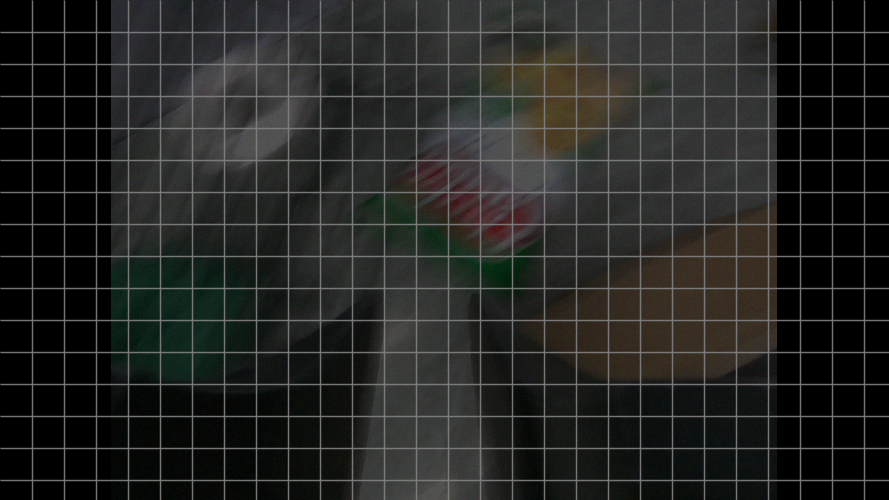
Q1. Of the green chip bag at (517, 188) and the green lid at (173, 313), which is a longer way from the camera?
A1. the green chip bag

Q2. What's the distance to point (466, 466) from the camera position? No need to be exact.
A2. 389 millimetres

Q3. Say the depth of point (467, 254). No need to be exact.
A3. 358 millimetres

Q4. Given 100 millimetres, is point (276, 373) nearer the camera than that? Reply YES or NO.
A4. YES

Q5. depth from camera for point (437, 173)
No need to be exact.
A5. 355 millimetres

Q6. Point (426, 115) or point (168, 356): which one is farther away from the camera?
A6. point (426, 115)

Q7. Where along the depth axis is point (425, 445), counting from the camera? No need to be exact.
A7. 391 millimetres

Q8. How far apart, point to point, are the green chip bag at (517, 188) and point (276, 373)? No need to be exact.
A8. 305 millimetres

